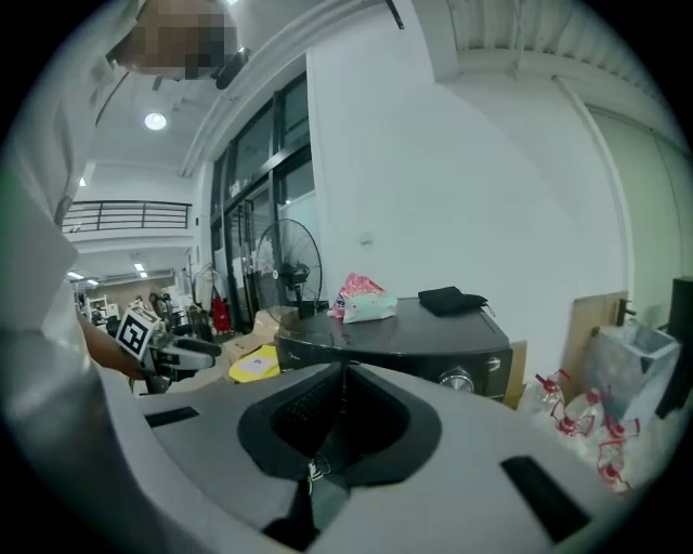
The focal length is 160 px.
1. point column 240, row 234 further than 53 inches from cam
Yes.
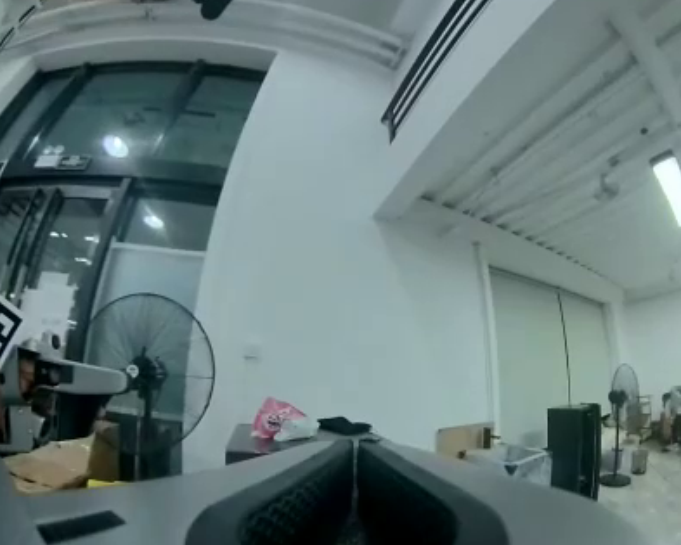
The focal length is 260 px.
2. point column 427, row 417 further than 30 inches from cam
Yes.
